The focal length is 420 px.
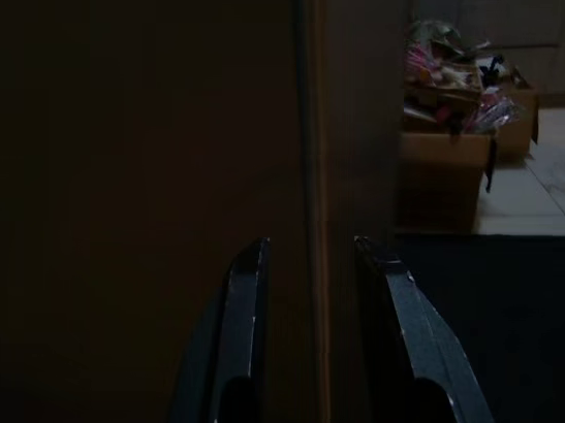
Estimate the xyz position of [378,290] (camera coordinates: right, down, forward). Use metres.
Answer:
(0.020, 0.016, 0.087)

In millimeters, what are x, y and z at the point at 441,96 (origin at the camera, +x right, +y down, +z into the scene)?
(453, -328, 1177)

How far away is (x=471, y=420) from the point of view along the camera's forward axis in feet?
0.208

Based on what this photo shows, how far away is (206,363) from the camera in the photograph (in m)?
0.074

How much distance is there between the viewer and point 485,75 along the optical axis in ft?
4.719

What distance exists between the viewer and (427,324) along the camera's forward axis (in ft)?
0.249

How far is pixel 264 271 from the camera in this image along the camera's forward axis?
8.9 centimetres

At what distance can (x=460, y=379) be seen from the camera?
0.068 meters

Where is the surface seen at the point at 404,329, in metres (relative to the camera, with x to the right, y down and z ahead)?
(0.022, 0.021, 0.075)

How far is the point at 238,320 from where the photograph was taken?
7.7 cm

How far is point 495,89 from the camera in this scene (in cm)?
122.6

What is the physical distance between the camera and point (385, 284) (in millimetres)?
85
